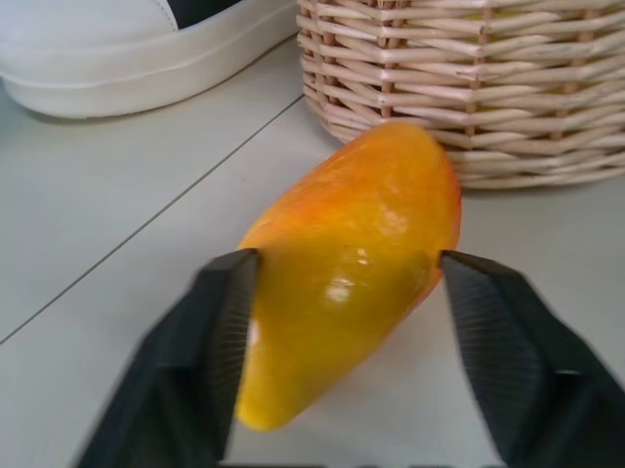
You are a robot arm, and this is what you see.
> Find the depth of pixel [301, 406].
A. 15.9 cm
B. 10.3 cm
B. 10.3 cm
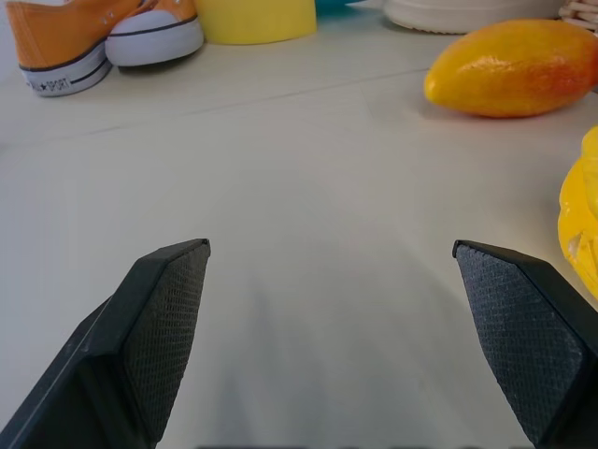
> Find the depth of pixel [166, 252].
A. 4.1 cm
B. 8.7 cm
B. 8.7 cm
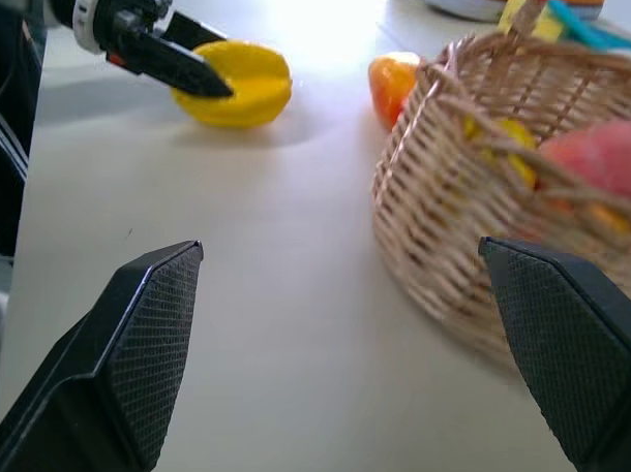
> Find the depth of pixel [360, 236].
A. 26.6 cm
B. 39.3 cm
A. 26.6 cm
